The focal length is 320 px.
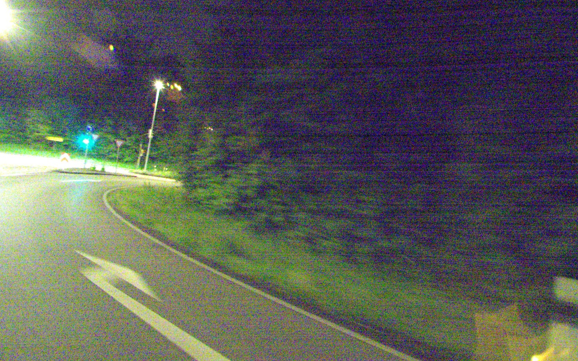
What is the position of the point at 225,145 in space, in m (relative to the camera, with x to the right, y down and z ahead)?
(-2.44, -1.28, 12.18)

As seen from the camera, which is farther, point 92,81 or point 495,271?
point 92,81

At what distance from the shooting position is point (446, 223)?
24.1 ft

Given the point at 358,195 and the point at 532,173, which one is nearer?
the point at 532,173

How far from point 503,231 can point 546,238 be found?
791 mm

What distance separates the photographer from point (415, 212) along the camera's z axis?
8175 mm

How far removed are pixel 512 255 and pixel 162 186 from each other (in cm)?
2485

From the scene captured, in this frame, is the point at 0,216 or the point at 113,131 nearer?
the point at 0,216

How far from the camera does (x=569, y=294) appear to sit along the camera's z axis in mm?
4829

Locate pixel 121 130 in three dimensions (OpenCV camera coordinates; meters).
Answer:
(-28.49, -8.25, 54.49)

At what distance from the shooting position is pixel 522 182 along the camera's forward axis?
6.35 meters

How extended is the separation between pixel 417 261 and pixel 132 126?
54.3 m

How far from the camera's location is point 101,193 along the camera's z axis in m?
15.0

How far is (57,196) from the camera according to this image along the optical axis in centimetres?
1152

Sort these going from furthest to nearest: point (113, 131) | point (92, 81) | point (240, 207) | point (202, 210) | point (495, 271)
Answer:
point (92, 81)
point (113, 131)
point (202, 210)
point (240, 207)
point (495, 271)

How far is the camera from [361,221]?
794cm

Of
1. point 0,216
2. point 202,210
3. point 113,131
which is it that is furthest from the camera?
point 113,131

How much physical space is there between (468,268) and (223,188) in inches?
319

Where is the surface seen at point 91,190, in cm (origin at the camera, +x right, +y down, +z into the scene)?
(-934, 48, 1510)

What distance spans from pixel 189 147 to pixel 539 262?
14.7 metres

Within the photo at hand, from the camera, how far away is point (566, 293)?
4.93m

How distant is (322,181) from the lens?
379 inches

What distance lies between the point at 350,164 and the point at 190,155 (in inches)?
377
